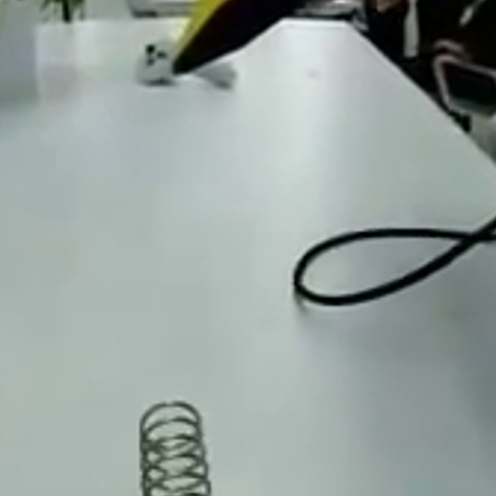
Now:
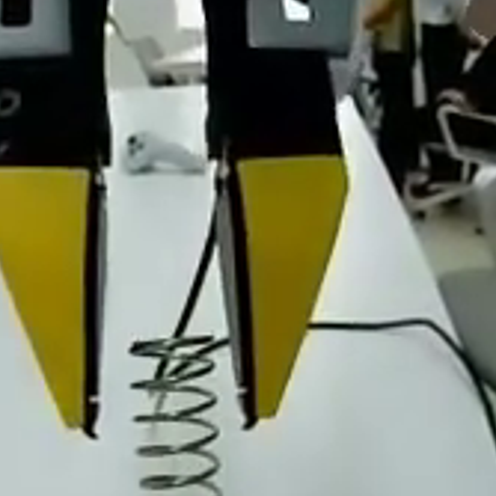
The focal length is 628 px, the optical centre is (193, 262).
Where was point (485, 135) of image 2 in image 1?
[481, 88]
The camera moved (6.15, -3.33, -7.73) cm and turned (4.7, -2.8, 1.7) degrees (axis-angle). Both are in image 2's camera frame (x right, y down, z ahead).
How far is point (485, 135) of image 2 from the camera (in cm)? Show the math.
Match in image 1: (481, 88)
Lens distortion: too large to triangulate
Depth by eye: about 252.0 cm
